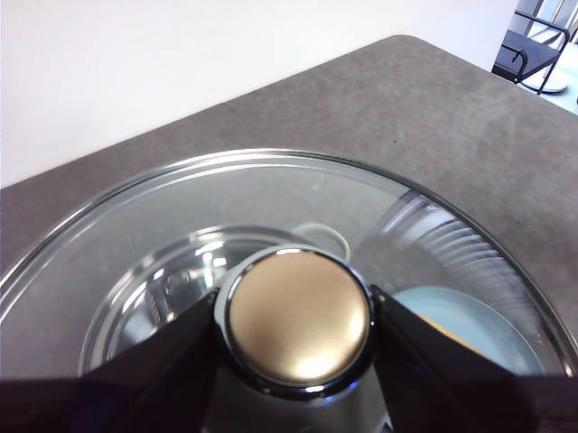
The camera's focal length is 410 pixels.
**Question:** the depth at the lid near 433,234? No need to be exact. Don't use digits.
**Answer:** twenty-one centimetres

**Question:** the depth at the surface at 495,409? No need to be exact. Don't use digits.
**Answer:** seven centimetres

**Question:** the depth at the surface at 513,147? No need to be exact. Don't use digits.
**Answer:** seventy-five centimetres

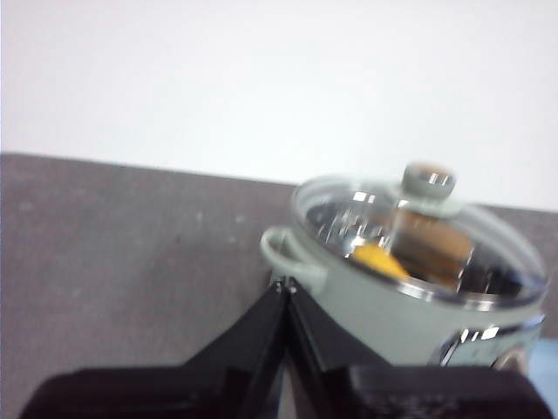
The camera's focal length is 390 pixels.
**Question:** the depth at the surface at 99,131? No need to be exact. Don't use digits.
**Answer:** seventy-five centimetres

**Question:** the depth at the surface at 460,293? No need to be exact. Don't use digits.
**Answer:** twenty-eight centimetres

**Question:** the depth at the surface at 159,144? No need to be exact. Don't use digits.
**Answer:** seventy-eight centimetres

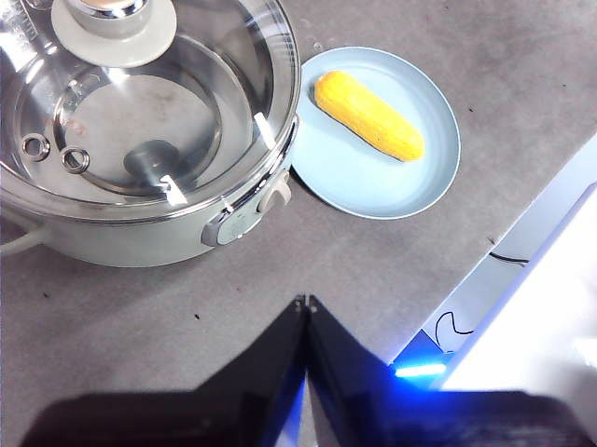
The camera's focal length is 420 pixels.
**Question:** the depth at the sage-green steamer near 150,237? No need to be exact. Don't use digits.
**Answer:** twenty-seven centimetres

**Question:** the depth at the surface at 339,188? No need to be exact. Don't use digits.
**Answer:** forty-three centimetres

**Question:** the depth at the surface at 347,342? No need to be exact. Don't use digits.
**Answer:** ten centimetres

